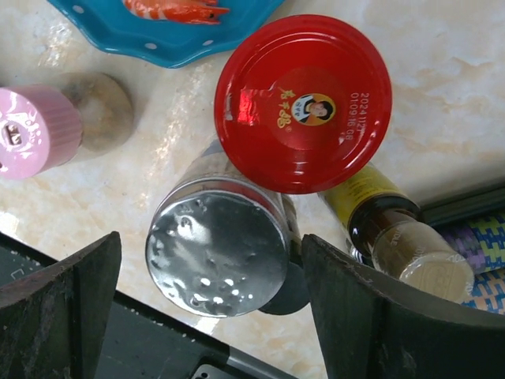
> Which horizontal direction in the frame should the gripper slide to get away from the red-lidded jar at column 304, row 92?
left
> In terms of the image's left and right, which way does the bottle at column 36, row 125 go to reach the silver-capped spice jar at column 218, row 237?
right
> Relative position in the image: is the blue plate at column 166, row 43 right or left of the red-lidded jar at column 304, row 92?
left
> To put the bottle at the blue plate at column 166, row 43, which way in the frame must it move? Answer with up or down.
up
